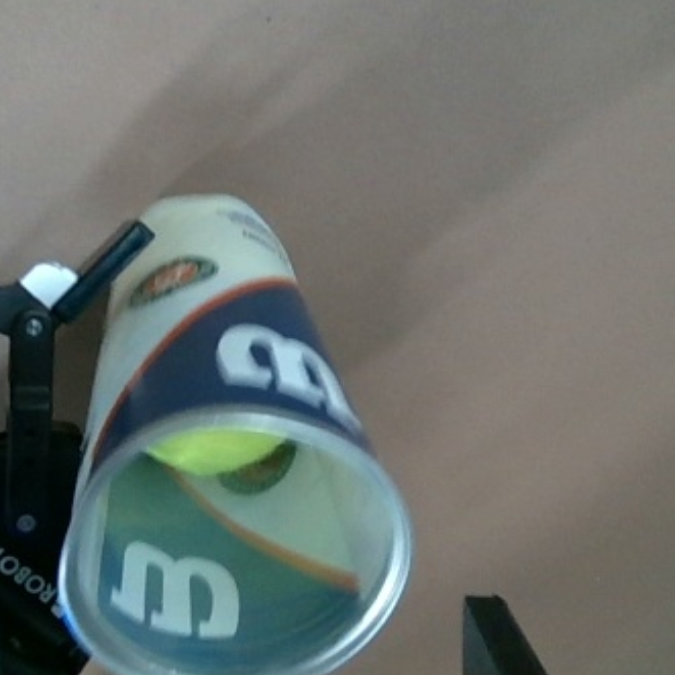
Q1. how much distance between gripper fingers and the yellow-green tennis ball
A: 4.6 centimeters
B: 7.1 centimeters
C: 3.0 centimeters
D: 10.8 centimeters
A1. A

